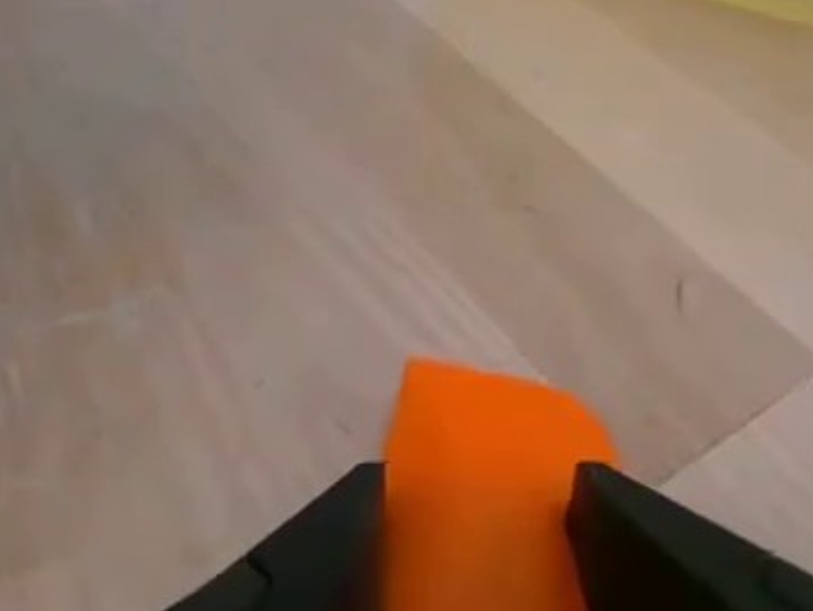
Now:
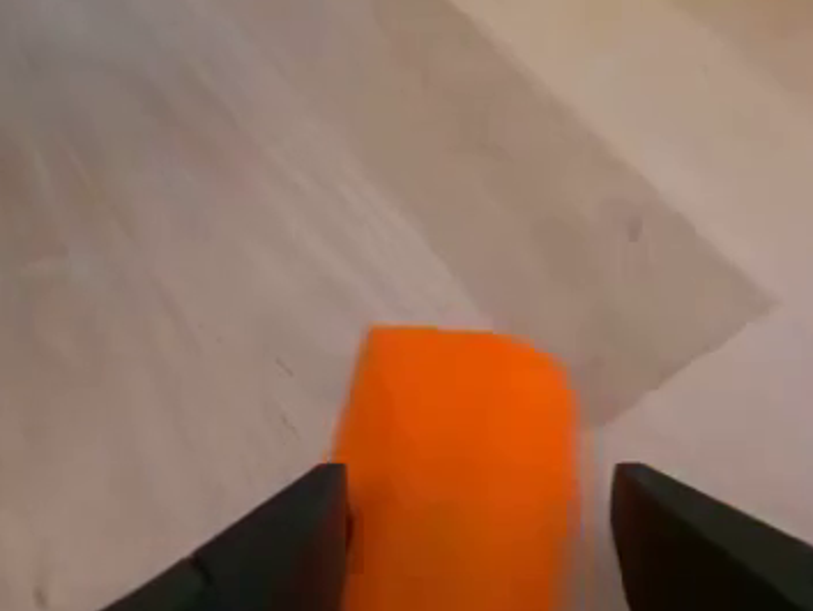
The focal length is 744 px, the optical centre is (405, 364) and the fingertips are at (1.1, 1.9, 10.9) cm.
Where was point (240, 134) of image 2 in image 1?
[278, 188]
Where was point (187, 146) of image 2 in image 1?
[225, 197]
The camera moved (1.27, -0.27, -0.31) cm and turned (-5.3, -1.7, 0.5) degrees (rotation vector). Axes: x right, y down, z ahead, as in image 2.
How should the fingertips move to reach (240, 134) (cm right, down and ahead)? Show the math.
In image 1: (278, 188)
Lens distortion: small
Corrected for the turn = (278, 188) rotated by (5.3, 1.7, -0.5) degrees = (296, 116)
Disparity in x = 296 - 240 = 56 px
Pixels from centre = 296 - 405 = -109 px
Depth = (focal length * move right - pixels from centre * move ahead) / disparity = (744 * 1.27 - (-109) * (-0.31)) / 56 = (944.88 - 33.79) / 56 = 911.09 / 56 = 16.3 cm
Right of the camera = (x - centre x) * depth / focal length = (240 - 405) * 16.3 / 744 = -3.6 cm
Down from the camera = (y - centre y) * depth / focal length = (134 - 364) * 16.3 / 744 = -5.0 cm
Offset = (right, down, depth) - fingertips = (-3.6, -5.0, 16.3) - (1.1, 1.9, 10.9) = (-4.7, -6.9, 5.4) cm
Would closing now pinch that exact spot? no
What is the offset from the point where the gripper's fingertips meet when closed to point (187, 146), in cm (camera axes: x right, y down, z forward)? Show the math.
In image 1: (225, 197)
Lens distortion: small
Corrected for the turn = (225, 197) rotated by (5.3, 1.7, -0.5) degrees = (242, 126)
Disparity in x = 242 - 187 = 55 px
Pixels from centre = 242 - 405 = -163 px
Depth = (focal length * move right - pixels from centre * move ahead) / disparity = (744 * 1.27 - (-163) * (-0.31)) / 55 = (944.88 - 50.53) / 55 = 894.35 / 55 = 16.3 cm
Right of the camera = (x - centre x) * depth / focal length = (187 - 405) * 16.3 / 744 = -4.8 cm
Down from the camera = (y - centre y) * depth / focal length = (146 - 364) * 16.3 / 744 = -4.8 cm
Offset = (right, down, depth) - fingertips = (-4.8, -4.8, 16.3) - (1.1, 1.9, 10.9) = (-5.9, -6.7, 5.4) cm
Would closing now pinch that exact spot? no
